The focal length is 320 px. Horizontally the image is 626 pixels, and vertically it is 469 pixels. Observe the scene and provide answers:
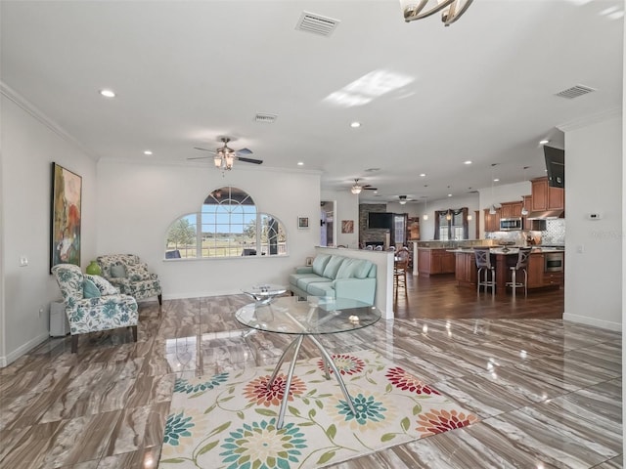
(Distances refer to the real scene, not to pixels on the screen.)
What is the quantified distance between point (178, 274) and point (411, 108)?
5424mm

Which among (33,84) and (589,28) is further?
(33,84)

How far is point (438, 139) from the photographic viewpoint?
517cm

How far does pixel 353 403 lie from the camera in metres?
2.51

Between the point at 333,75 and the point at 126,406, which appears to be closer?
the point at 126,406

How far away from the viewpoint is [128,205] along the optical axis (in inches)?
250

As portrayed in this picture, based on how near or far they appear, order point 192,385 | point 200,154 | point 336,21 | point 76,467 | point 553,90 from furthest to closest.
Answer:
point 200,154 → point 553,90 → point 192,385 → point 336,21 → point 76,467

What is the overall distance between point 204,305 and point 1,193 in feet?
11.4

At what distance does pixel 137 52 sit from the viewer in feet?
8.71

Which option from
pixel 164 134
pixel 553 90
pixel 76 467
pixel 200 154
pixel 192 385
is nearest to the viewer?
pixel 76 467

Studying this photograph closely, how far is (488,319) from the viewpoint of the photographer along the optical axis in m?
4.93

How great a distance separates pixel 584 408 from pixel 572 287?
2.89 m

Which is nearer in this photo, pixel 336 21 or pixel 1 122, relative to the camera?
pixel 336 21

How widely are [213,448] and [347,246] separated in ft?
29.1

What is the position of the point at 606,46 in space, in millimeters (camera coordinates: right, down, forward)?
(2458, -1575, 2654)

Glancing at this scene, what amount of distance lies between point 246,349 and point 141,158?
4.60 metres

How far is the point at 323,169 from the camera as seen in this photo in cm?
750

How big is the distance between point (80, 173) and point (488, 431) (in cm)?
643

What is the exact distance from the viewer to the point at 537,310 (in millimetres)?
5512

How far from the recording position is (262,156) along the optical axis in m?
6.24

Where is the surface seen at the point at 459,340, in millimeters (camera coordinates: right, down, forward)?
(1830, 1328, 3971)

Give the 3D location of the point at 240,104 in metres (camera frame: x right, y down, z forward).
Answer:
(-0.86, -1.54, 3.75)

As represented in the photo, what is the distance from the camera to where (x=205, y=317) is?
5207mm
